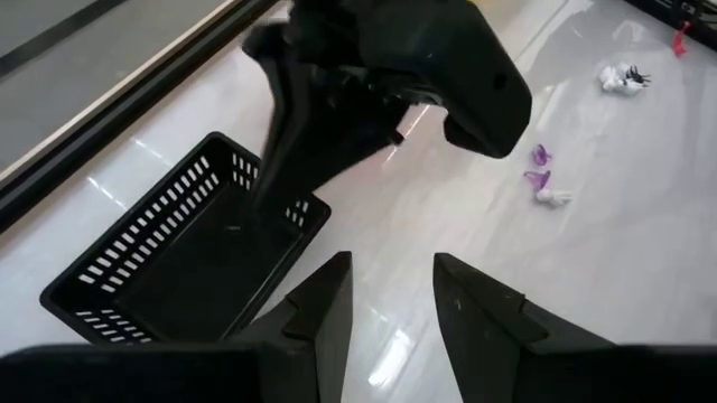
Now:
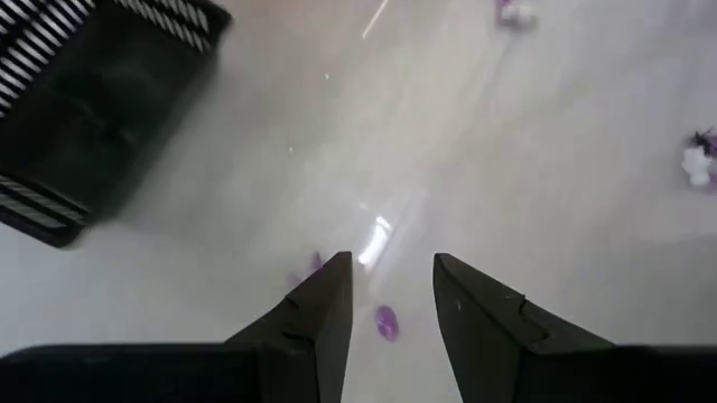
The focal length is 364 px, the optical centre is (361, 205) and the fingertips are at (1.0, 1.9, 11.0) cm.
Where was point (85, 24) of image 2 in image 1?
[209, 198]
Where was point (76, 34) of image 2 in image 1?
[202, 205]
